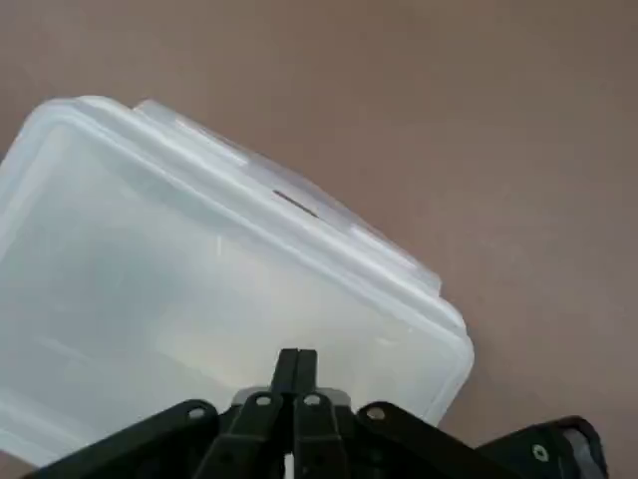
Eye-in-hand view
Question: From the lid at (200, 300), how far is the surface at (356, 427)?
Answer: 181mm

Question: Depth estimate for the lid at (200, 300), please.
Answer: 260mm

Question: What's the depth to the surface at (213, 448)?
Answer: 82mm

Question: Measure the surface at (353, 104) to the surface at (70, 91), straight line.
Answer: 199mm

